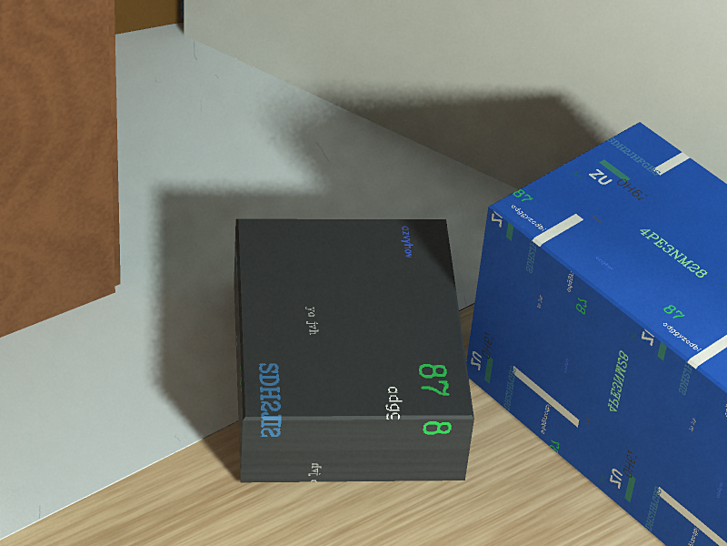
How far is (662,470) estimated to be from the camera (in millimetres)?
627

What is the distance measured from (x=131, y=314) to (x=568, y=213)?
0.16 metres

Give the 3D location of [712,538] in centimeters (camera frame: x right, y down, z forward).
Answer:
(10.3, 7.8, 62.2)

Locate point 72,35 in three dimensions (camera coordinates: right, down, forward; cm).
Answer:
(-8.6, -7.0, 62.3)

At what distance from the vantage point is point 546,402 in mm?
659

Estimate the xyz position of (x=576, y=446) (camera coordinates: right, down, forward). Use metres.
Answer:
(0.066, 0.054, 0.657)

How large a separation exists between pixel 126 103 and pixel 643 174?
0.713ft

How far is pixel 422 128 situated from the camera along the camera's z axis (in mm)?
767

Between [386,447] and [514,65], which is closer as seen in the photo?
[386,447]

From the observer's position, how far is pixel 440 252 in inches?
27.02

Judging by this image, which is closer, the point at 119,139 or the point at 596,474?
the point at 596,474

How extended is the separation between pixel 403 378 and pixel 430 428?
0.02m

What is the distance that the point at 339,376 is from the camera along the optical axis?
64.4cm

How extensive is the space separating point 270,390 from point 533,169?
159mm

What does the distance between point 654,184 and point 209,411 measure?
0.16 metres

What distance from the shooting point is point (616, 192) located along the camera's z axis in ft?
2.12

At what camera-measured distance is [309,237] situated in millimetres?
687

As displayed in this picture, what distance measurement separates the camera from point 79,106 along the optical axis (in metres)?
0.64

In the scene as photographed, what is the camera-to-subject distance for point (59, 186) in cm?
66.0

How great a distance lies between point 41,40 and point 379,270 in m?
0.14
